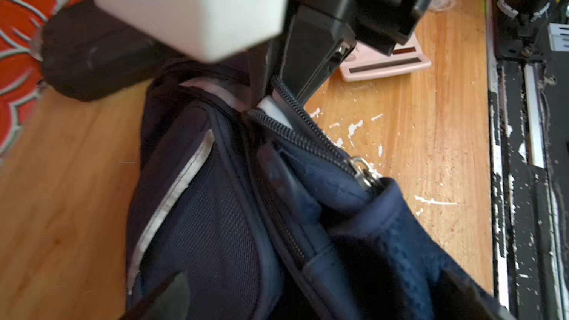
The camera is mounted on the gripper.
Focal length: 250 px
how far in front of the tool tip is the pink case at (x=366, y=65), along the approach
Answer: 30.3 cm along the approach axis.
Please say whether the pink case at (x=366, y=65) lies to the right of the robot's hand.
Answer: yes
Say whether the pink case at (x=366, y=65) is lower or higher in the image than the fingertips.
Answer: In the image, the pink case at (x=366, y=65) appears higher than the fingertips.
